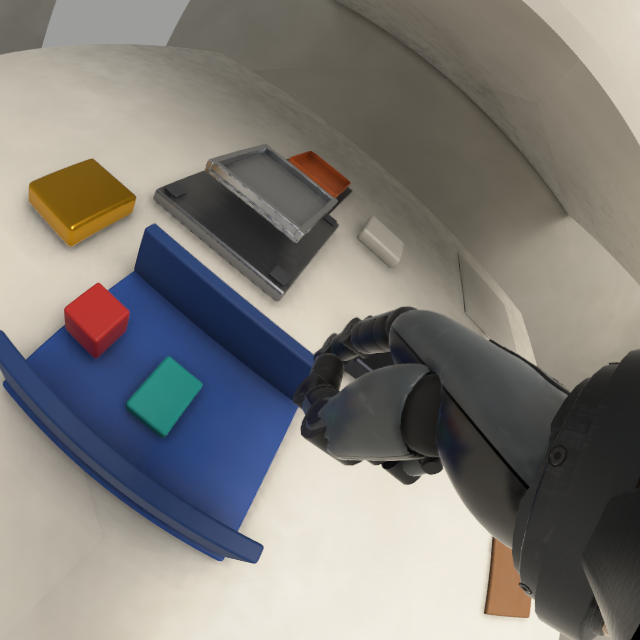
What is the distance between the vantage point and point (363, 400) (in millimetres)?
93

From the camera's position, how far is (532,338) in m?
1.530

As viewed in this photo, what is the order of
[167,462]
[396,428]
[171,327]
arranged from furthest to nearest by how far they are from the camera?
[171,327] > [167,462] > [396,428]

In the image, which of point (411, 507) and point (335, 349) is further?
point (411, 507)

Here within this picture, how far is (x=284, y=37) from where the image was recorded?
3.445 ft

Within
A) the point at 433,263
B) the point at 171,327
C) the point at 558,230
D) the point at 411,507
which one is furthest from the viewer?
the point at 558,230

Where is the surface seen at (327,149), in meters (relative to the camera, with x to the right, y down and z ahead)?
(0.023, -0.520, 0.887)

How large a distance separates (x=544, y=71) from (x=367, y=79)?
1.033 m

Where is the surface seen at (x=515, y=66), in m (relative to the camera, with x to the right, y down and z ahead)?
(0.350, -0.454, 0.372)

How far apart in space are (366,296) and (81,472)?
0.464 meters

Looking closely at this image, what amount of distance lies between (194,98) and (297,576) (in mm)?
895

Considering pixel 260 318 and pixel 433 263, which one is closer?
pixel 260 318

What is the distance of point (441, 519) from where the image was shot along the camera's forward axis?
0.350m

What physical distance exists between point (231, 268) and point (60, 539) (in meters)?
0.338

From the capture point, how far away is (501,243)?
1320 millimetres

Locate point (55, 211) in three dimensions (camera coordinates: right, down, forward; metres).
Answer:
(-0.266, -0.109, 0.234)

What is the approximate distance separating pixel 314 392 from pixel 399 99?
1.404 m

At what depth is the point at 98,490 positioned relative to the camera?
0.174 metres

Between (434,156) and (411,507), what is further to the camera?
(434,156)

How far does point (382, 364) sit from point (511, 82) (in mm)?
650

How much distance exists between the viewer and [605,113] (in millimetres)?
237

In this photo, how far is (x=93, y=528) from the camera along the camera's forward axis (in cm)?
15.5

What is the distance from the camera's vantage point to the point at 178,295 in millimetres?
280
